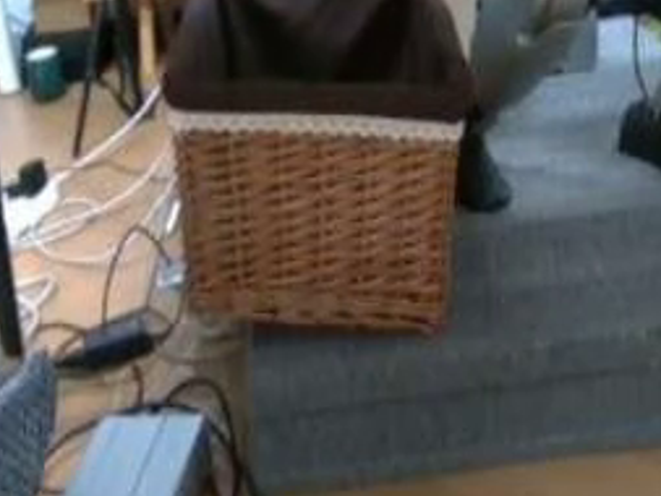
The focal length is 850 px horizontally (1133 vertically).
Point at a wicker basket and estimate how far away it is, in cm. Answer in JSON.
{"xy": [317, 220], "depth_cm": 91.8}
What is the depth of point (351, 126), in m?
0.871
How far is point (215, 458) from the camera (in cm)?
103.3
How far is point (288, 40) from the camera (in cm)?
122.4
